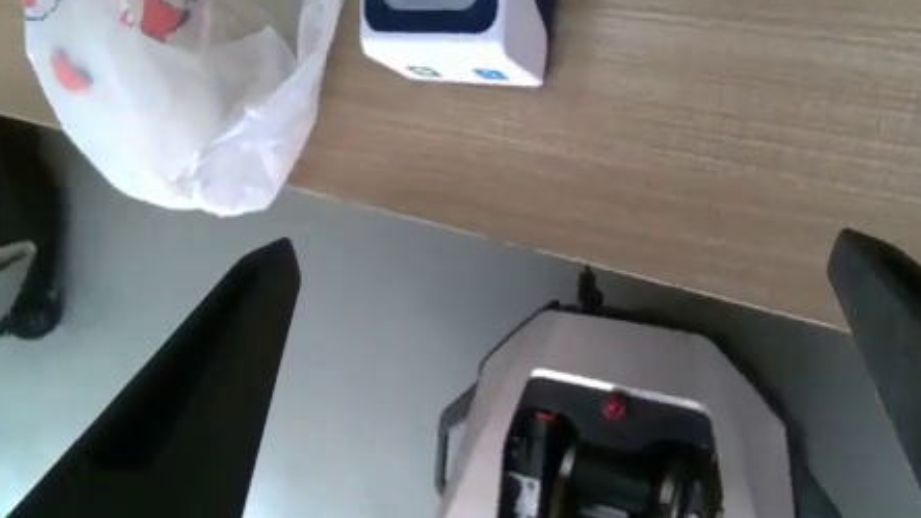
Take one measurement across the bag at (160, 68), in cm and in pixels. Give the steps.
True size: about 18.4 cm
Edges: (34, 68), (323, 68)
Size in the image = 323 - 34 = 289 px
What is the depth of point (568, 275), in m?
1.168
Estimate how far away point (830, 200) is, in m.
0.299
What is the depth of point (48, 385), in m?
1.952
